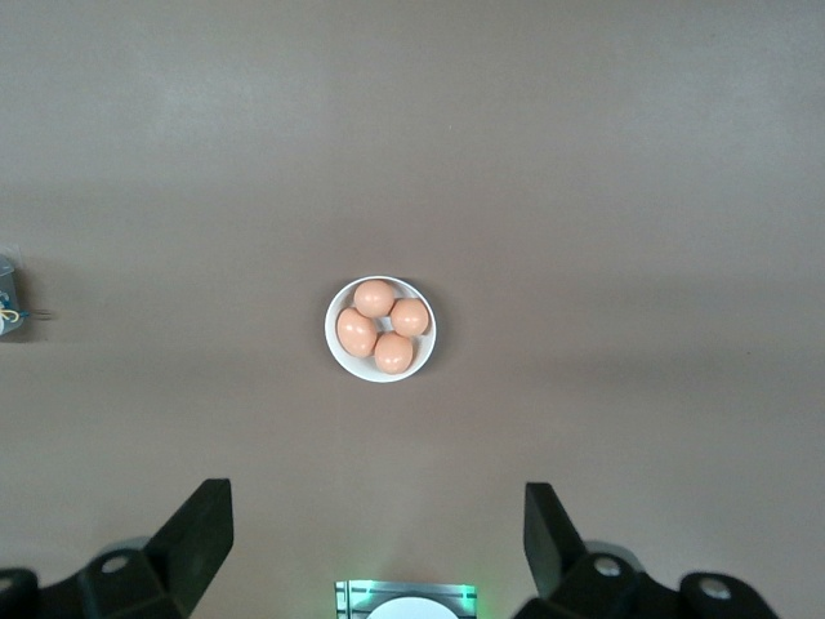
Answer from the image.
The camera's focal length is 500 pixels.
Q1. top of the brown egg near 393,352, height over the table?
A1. Its top is 56 millimetres up.

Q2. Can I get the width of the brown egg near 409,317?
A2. About 39 millimetres across.

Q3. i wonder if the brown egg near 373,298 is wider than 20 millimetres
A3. Yes

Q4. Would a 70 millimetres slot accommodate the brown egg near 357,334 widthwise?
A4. Yes

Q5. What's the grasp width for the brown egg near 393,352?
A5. About 40 millimetres.

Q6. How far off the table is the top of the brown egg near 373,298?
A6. It reaches 52 millimetres.

